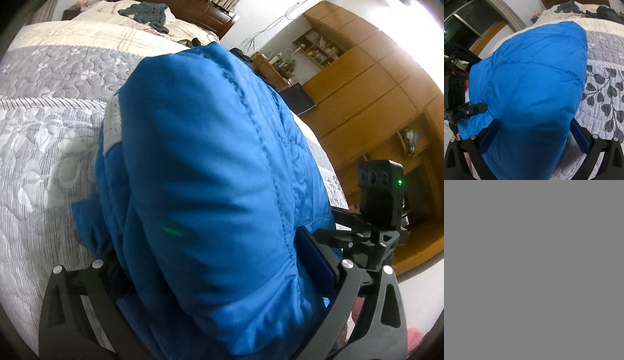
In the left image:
The spot at pixel (337, 95) sits 137.8cm from the camera.
The estimated distance from the spot at pixel (251, 312) to the spot at pixel (255, 55) is 313.1cm.
The range from the camera to the spot at pixel (250, 225) is 6.1cm.
The estimated depth of the spot at pixel (165, 306) from the camera is 6.6cm.
Measured from the camera, the spot at pixel (355, 106) is 122.6cm away.
